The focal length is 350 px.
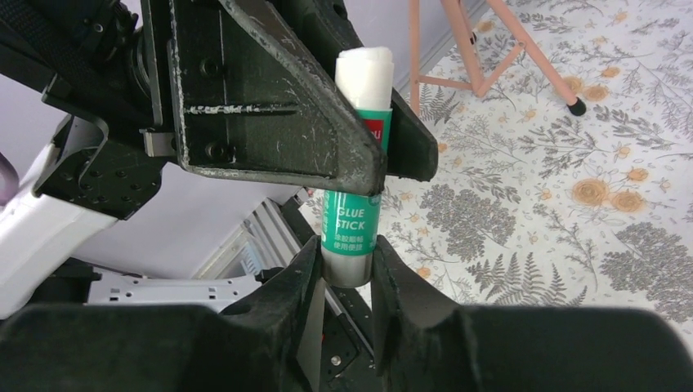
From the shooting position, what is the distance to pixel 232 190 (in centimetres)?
74.4

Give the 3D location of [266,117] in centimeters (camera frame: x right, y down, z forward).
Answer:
(-2.8, -2.8, 11.8)

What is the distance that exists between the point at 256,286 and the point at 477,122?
17.29 inches

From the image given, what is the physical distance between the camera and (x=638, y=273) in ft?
1.316

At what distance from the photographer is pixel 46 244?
26.3 cm

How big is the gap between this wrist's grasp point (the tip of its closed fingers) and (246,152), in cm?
5.5

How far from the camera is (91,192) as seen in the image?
22.6cm

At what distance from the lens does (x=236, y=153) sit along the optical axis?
13.5cm

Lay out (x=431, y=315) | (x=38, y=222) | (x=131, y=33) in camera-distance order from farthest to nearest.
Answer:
(x=38, y=222)
(x=131, y=33)
(x=431, y=315)

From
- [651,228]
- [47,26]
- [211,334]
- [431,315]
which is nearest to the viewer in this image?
[211,334]

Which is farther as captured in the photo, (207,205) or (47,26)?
(207,205)

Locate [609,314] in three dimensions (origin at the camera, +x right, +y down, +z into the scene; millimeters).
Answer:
(25, 11, 33)

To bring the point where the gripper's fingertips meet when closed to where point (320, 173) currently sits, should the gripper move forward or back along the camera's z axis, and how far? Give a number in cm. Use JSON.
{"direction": "back", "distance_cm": 4.5}

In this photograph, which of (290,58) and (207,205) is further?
(207,205)

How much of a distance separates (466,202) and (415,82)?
0.197 meters

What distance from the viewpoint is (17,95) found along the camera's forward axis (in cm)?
46.2

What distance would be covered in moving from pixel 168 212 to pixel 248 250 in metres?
0.176

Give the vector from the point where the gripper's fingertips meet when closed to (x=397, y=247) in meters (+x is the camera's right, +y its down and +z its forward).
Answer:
(0.079, 0.058, 0.428)

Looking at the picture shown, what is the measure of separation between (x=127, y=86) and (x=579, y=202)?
1.674 feet

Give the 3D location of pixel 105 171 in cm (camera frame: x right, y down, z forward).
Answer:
(-15.1, -1.7, 21.7)

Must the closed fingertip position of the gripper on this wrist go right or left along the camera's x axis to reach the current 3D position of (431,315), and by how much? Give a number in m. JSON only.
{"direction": "right", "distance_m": 0.017}

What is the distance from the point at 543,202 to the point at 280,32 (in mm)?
480

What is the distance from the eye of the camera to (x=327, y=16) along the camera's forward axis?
134mm

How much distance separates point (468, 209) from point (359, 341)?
26.2cm

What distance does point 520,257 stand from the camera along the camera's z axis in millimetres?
474

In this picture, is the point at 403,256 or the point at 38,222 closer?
the point at 38,222

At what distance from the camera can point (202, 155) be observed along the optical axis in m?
0.133
